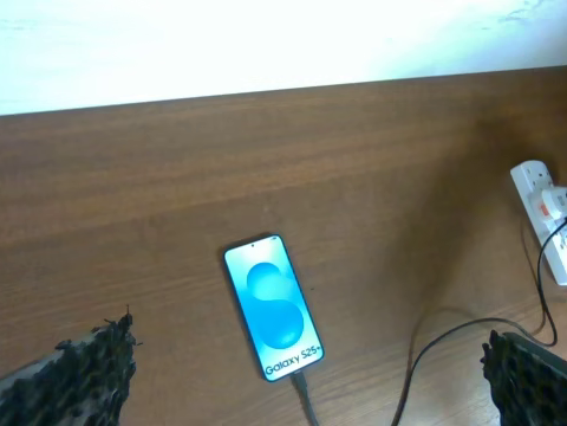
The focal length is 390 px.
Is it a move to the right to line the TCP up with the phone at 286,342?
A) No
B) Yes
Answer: A)
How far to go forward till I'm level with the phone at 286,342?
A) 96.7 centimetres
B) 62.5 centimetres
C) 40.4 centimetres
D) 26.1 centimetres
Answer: D)
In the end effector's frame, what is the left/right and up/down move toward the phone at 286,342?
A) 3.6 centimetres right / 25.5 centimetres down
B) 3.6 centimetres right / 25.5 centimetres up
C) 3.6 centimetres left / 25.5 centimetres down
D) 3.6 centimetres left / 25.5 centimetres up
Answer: C)
